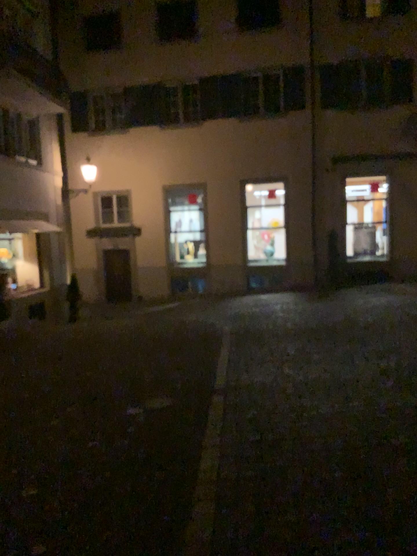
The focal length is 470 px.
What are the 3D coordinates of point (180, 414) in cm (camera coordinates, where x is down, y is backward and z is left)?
(145, -475, 28)

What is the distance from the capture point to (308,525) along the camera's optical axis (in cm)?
266

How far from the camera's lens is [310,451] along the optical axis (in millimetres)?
3680

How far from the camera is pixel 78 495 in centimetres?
314

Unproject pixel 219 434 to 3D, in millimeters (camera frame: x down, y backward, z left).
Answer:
(1440, -4164, -104)

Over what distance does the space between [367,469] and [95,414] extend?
269cm

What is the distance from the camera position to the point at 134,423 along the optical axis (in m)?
4.53

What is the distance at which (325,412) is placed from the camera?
4477 mm

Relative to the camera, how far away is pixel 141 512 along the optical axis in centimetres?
290

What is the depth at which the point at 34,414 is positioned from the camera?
473 cm

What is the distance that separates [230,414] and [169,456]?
105 cm

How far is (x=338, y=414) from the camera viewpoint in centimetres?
439

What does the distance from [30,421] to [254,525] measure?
8.88ft

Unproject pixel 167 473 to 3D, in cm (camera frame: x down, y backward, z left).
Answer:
(147, -344, 29)

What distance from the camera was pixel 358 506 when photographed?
2.85 m
